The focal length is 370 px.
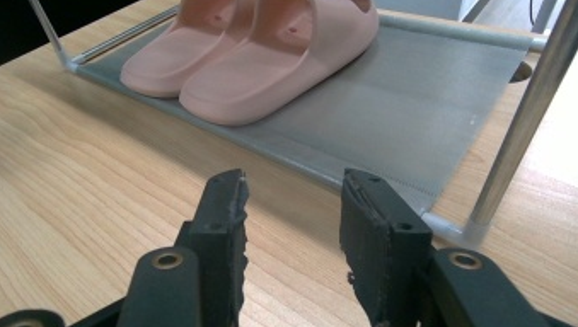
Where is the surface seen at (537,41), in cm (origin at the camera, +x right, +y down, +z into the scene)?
(23.9, -11.7, 37.9)

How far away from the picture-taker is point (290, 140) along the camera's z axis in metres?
0.310

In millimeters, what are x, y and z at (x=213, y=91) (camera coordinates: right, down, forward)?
(-65, -62, 319)

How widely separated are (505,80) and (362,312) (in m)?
0.256

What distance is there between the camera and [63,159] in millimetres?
322

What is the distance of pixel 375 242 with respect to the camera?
8.0 cm

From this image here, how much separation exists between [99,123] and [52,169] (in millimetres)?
68

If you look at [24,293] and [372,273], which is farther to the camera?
[24,293]

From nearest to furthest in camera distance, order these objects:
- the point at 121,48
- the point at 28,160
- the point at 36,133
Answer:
the point at 28,160, the point at 36,133, the point at 121,48

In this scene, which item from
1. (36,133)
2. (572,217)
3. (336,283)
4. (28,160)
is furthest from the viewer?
(36,133)

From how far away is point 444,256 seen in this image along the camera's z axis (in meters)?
0.071

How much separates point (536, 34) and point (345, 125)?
23.0 cm

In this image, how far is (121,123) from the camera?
1.165 ft

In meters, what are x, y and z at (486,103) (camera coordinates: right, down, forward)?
(0.164, -0.050, 0.323)

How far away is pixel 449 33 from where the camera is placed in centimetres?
41.1

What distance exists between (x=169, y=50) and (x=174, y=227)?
8.31 inches

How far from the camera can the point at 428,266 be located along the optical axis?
2.88 inches

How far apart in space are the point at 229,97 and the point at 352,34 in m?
0.146

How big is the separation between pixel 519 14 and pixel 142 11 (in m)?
1.833

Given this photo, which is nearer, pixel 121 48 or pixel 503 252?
pixel 503 252

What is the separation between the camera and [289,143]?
12.10 inches

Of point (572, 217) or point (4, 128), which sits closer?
point (572, 217)

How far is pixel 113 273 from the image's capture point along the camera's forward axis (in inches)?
9.14
